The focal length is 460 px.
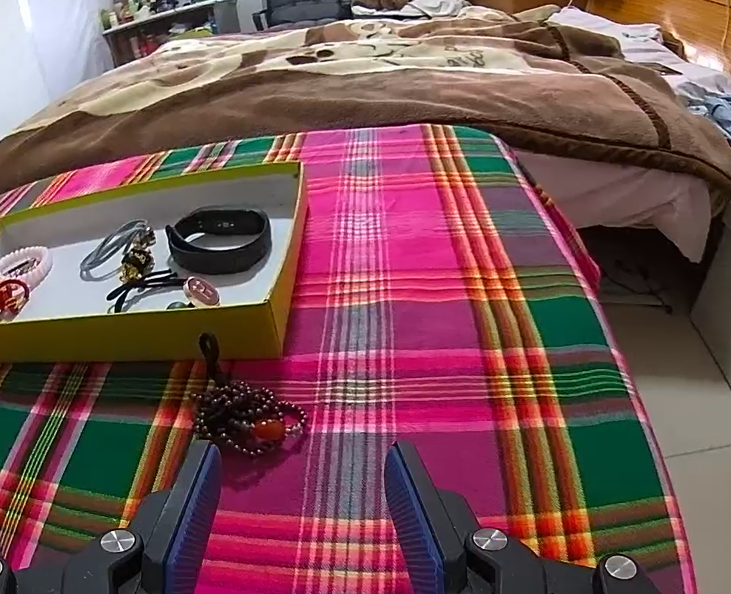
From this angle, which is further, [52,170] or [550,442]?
[52,170]

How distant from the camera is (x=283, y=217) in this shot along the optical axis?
297 mm

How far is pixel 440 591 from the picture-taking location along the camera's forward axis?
2.69 inches

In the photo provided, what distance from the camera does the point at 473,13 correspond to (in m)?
1.37

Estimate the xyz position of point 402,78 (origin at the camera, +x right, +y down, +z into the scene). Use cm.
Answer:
(8.3, -42.9, 82.2)

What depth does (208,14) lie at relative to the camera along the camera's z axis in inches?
87.47

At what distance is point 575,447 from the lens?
0.16 metres

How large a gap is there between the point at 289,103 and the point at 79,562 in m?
0.78

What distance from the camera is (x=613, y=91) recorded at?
751 millimetres

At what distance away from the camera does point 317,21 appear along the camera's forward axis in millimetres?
2214

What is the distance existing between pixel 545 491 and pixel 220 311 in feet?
0.47

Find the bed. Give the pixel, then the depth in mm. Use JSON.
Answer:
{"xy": [377, 65], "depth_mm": 904}

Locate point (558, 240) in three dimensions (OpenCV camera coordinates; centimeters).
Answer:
(12.1, -3.7, 26.5)

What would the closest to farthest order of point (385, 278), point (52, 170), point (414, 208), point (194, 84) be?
point (385, 278) → point (414, 208) → point (52, 170) → point (194, 84)

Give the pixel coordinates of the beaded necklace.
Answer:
[248,416]

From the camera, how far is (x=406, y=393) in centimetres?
18.3

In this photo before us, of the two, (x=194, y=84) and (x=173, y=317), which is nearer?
(x=173, y=317)

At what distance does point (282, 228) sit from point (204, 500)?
8.44 inches

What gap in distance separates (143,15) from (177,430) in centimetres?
290.1
